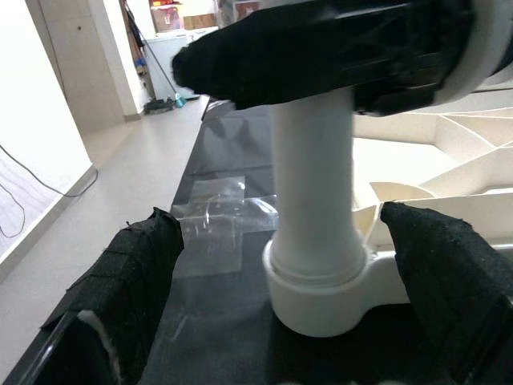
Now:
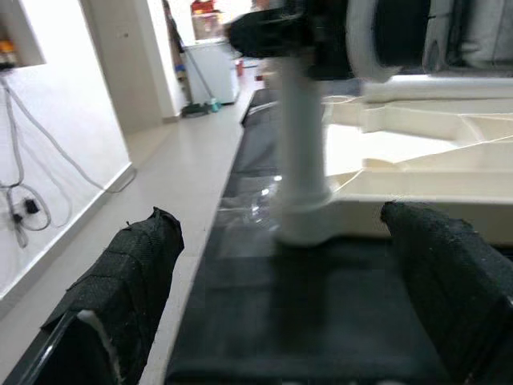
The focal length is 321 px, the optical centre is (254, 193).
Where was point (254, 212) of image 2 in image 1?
[207, 220]
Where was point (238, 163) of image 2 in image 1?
[192, 164]
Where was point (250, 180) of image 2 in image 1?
[204, 183]
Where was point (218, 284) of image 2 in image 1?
hidden
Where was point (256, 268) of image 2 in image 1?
[206, 288]
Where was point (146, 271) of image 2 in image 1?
on the gripper
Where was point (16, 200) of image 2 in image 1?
out of view
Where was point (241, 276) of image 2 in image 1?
[189, 299]
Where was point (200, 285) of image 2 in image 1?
hidden
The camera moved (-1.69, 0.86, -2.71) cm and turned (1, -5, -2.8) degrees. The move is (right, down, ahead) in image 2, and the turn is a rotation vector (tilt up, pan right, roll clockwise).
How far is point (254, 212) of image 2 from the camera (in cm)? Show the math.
Match in image 1: (207, 220)
Lens distortion: small
Corrected for the turn = (207, 220) rotated by (-1, 5, 2.8) degrees = (234, 224)
Parallax in x = 234 − 254 = -20 px
Pixels from centre = 234 − 254 = -20 px
Depth = (focal length × move right − pixels from centre × move ahead) ÷ parallax = (321 × (-1.69) − (-20) × (-2.71)) ÷ (-20) = (-542.49 − 54.2) ÷ (-20) = -596.69 ÷ (-20) = 29.8 cm
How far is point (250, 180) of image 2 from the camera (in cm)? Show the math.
Match in image 1: (204, 183)
Lens distortion: small
Corrected for the turn = (204, 183) rotated by (-1, 5, 2.8) degrees = (233, 187)
Parallax in x = 233 − 250 = -17 px
Pixels from centre = 233 − 254 = -21 px
Depth = (focal length × move right − pixels from centre × move ahead) ÷ parallax = (321 × (-1.69) − (-21) × (-2.71)) ÷ (-17) = (-542.49 − 56.91) ÷ (-17) = -599.4 ÷ (-17) = 35.3 cm
